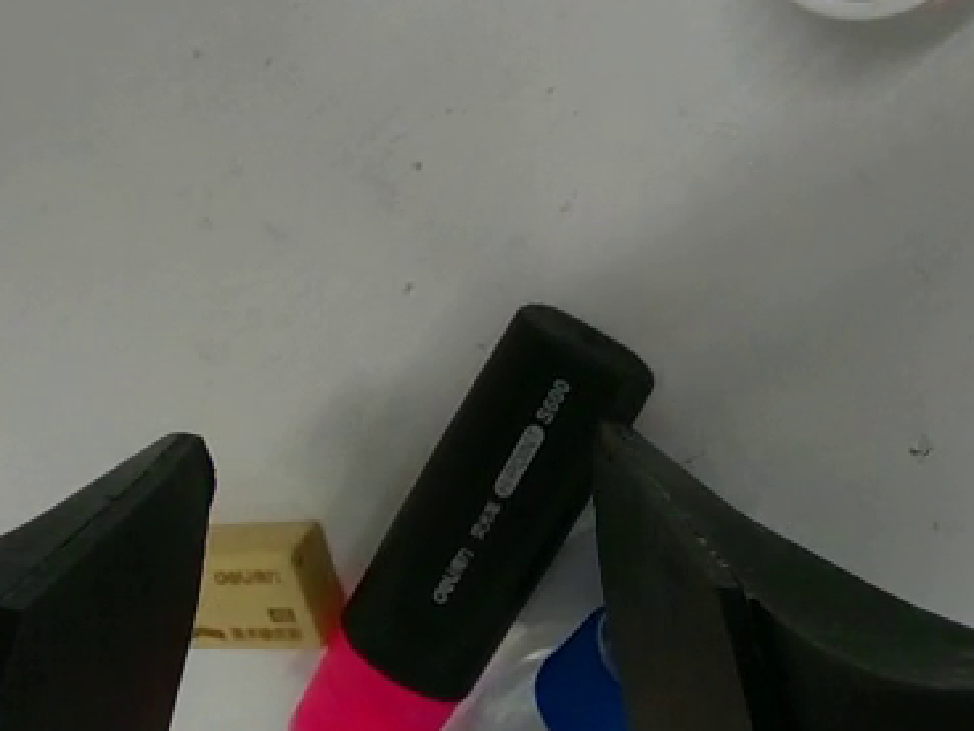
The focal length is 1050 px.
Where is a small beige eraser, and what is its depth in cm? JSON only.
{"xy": [268, 581], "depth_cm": 19.5}
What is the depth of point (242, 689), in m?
0.228
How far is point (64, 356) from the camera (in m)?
0.210
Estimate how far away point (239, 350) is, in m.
0.194
